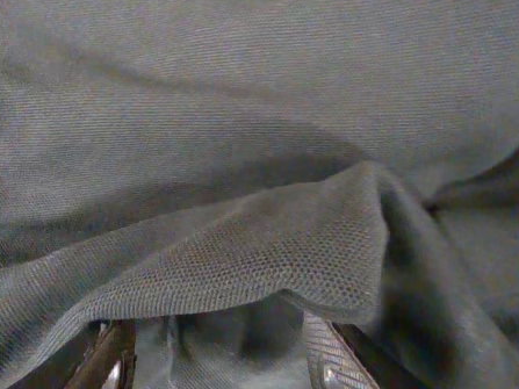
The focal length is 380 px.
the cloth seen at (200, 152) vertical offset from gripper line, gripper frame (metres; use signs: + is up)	+0.029
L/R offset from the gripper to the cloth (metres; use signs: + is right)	-0.009
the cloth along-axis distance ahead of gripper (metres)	0.040
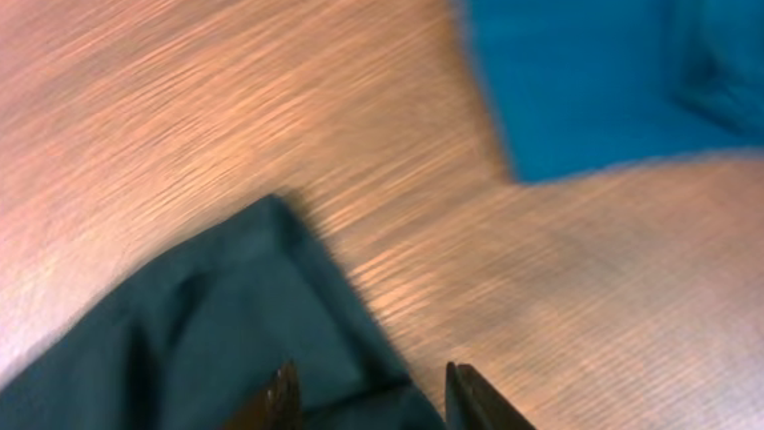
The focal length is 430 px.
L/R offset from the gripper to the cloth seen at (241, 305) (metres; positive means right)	-0.053
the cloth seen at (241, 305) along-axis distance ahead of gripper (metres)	0.060
